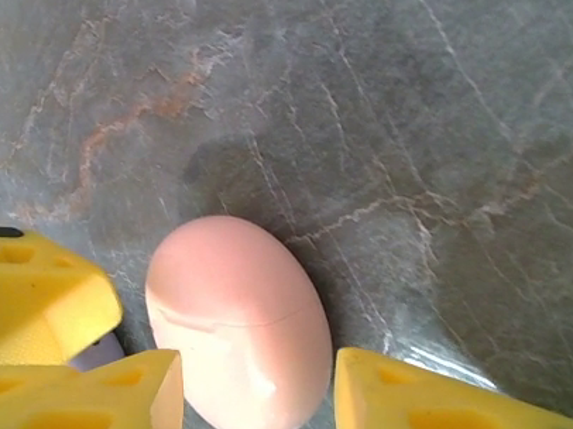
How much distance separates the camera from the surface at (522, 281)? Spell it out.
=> nine centimetres
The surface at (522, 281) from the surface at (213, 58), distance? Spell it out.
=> eight centimetres
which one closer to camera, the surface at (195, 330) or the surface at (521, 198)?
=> the surface at (521, 198)
